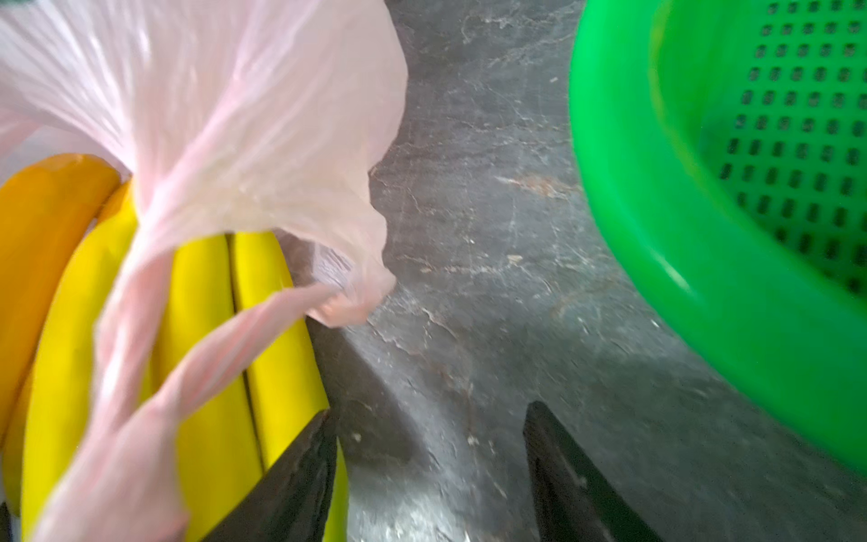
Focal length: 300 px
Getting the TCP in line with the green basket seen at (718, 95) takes 129 mm right and 90 mm up.
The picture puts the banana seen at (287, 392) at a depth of 134 mm.
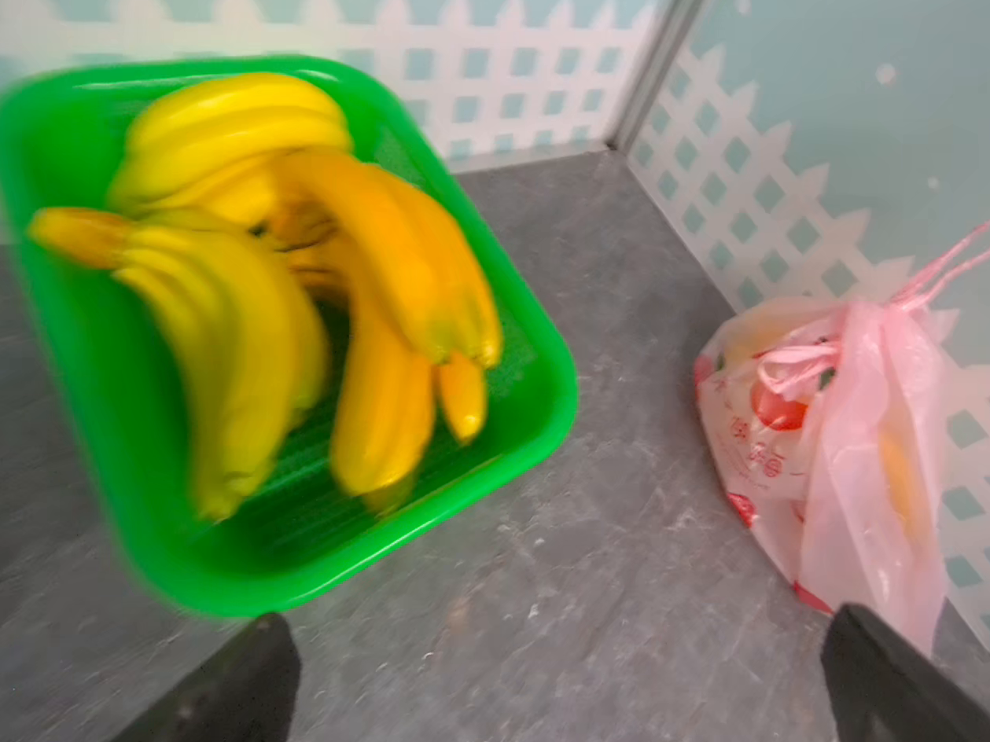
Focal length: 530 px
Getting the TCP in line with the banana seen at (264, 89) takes 209 mm left and 89 mm up.
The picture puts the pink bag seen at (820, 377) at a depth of 390 mm.
